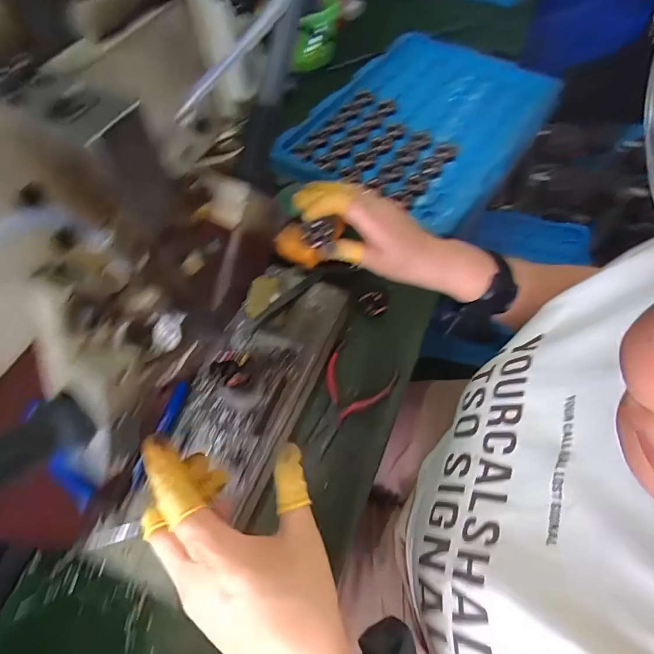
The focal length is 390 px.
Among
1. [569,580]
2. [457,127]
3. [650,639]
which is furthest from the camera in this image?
[457,127]

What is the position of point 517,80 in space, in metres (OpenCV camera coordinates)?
(0.306, -0.397, 0.632)

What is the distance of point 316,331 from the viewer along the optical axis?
1.255ft

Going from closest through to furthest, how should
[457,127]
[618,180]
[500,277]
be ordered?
[500,277] → [457,127] → [618,180]

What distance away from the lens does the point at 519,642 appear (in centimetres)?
20.3

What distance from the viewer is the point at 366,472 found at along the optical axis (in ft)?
1.219

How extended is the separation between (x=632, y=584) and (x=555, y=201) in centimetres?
87.8

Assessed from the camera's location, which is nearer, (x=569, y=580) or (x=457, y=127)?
(x=569, y=580)

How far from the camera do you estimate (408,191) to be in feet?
1.615

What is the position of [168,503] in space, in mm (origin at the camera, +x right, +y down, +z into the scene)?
(-84, 94, 208)

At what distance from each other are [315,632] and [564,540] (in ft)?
0.461

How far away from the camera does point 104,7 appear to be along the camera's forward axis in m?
0.134

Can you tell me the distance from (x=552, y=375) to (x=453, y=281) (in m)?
0.141

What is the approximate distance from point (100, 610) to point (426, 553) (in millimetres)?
267

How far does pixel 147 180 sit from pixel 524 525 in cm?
27.0

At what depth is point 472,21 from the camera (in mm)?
801

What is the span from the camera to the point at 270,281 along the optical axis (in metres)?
0.399

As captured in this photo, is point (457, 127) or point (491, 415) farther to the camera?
point (457, 127)

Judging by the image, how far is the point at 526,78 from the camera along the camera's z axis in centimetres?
63.1

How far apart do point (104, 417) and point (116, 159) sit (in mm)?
101

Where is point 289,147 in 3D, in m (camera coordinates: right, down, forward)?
(-0.051, -0.243, 0.530)

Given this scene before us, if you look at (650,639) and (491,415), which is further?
(491,415)

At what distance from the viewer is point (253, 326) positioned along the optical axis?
0.381 metres
